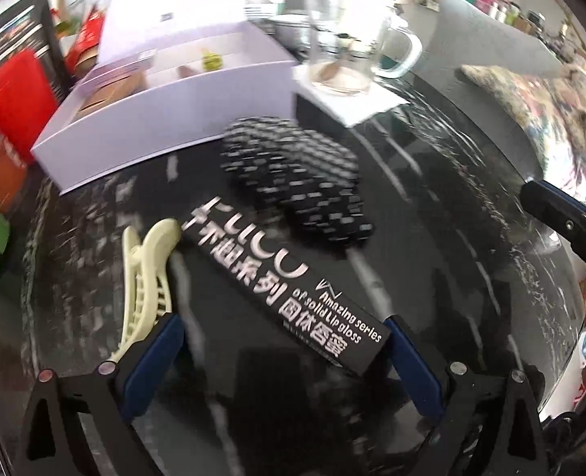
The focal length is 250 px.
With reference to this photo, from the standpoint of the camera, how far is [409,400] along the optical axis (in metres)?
0.10

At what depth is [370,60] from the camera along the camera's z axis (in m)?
0.18

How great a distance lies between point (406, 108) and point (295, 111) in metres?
0.13

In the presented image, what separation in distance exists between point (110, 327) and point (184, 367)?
0.05 m

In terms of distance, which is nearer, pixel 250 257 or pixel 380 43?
pixel 250 257

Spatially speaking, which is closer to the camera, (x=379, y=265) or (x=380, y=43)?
(x=379, y=265)

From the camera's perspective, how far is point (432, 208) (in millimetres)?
156

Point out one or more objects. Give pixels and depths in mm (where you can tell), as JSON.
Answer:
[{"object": "glass mug", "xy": [346, 43]}, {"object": "cream hair clip", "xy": [145, 282], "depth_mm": 102}, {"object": "long black lip-gloss box", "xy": [281, 290], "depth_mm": 106}, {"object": "open lilac box", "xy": [160, 104], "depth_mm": 135}]

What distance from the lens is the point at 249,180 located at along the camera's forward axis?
13.4 centimetres

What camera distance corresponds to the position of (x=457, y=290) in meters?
0.13

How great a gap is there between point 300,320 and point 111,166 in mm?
187

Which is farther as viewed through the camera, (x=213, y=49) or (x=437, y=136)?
(x=213, y=49)

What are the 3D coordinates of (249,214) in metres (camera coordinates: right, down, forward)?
(-0.026, -0.014, 0.145)

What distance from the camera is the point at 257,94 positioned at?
0.517 feet

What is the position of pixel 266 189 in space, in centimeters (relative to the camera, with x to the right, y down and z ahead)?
(-1.4, -2.6, 13.1)

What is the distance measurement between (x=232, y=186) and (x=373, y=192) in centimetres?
9.3

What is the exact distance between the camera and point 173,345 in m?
0.09

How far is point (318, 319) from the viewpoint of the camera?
0.327 ft
